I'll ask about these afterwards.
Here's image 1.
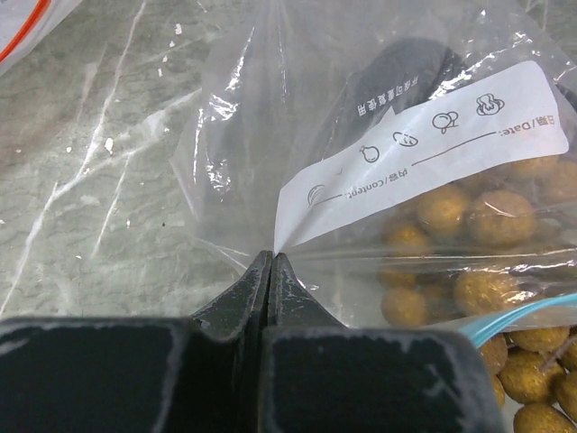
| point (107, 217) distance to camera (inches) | 7.4 |
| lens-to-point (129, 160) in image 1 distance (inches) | 7.7 |
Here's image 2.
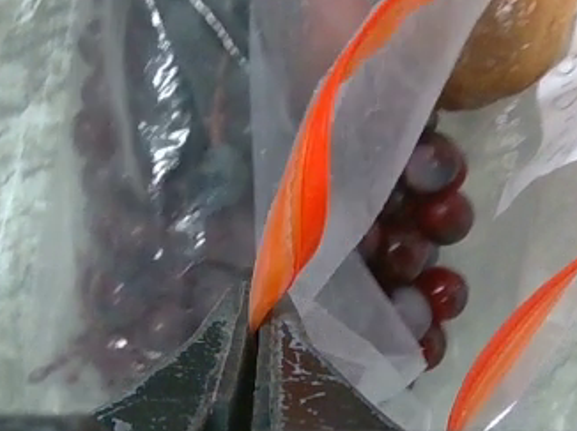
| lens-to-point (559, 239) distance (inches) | 12.2 |
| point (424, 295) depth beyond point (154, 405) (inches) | 7.0 |
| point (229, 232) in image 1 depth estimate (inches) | 7.7 |
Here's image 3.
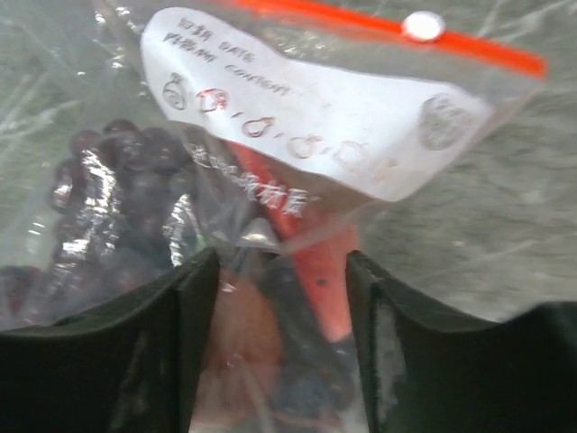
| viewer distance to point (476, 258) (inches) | 8.7 |
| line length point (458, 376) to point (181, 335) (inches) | 2.9 |
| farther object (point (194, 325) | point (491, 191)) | point (491, 191) |
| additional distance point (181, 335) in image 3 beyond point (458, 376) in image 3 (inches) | 1.8 |
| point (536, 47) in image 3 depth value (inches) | 10.0 |
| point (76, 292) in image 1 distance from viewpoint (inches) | 7.1 |
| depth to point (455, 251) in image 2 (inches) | 11.6 |
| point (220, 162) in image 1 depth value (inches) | 7.8 |
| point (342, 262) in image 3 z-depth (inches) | 7.0 |
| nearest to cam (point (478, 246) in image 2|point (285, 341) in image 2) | point (285, 341) in image 2 |
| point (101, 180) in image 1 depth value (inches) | 7.5 |
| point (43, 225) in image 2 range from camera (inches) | 10.2 |
